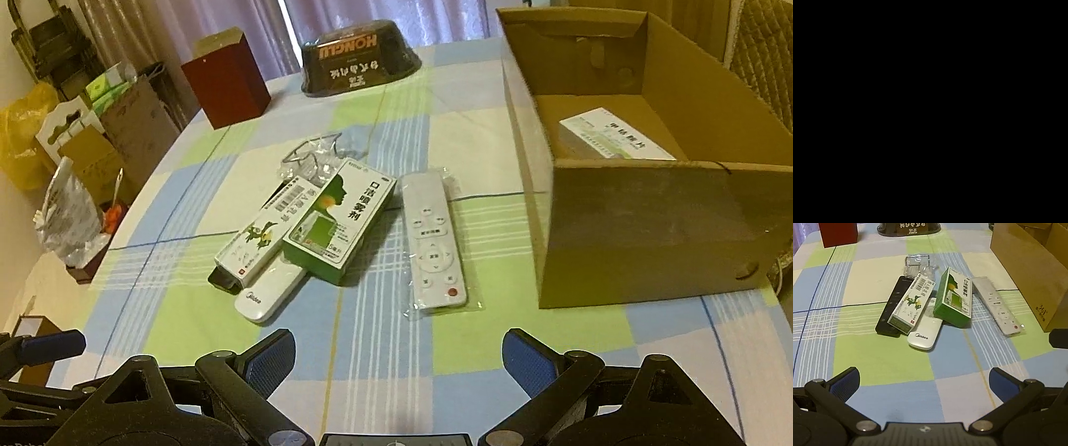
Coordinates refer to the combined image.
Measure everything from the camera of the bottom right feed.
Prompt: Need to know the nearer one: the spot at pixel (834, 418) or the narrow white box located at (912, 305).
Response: The spot at pixel (834, 418).

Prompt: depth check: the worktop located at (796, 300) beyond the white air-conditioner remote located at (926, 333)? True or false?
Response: True.

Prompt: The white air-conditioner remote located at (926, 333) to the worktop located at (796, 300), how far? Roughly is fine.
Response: 30 cm.

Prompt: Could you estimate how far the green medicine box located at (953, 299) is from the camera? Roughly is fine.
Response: 32 cm.

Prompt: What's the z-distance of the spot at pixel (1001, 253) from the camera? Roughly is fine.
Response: 47 cm.

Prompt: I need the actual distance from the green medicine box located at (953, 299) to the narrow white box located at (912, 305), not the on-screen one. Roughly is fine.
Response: 7 cm.

